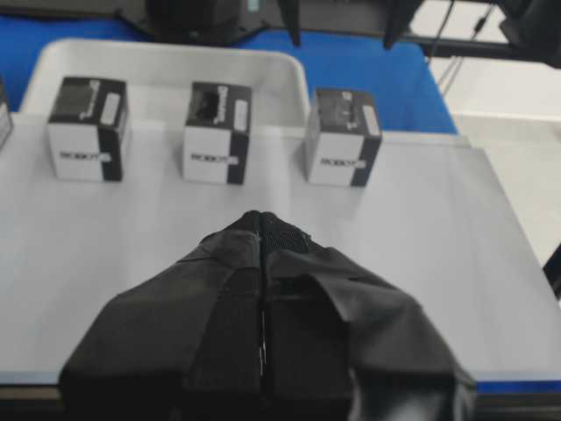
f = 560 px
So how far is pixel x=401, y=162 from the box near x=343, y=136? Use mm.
~90mm
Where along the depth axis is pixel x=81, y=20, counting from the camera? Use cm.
~71.1cm
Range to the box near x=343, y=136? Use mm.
~421mm
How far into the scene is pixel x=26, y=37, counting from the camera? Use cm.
~67.1cm
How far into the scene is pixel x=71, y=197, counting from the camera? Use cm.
~41.5cm
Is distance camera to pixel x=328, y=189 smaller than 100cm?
Yes
